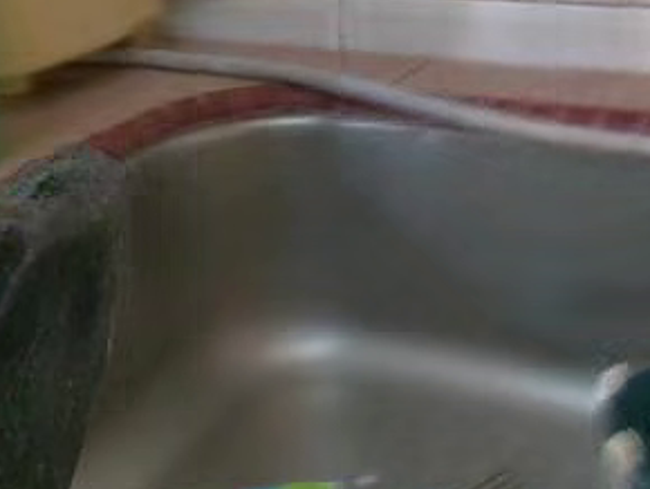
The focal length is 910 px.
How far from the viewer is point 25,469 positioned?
2.90 inches

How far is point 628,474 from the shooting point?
0.303 metres

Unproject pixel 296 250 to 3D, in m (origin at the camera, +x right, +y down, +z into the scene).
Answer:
(-0.015, 0.002, 0.492)

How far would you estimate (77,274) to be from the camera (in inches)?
3.29

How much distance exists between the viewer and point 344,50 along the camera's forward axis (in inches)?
21.46

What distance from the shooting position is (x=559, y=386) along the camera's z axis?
0.464 metres

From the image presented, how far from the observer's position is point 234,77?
507mm

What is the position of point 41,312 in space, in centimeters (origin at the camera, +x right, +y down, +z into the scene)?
(-2.3, 0.5, 7.5)

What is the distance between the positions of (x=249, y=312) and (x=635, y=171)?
21.5cm

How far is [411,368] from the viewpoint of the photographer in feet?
1.612

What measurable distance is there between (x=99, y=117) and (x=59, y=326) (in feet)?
1.283

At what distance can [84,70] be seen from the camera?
1.743ft

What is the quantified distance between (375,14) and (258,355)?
20.9 cm

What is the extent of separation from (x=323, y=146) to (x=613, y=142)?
0.485ft

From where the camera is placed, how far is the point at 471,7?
0.501 m

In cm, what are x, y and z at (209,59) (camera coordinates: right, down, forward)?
(-6.6, -10.6, 51.0)

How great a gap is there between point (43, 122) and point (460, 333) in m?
0.239

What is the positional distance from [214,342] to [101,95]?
0.146m
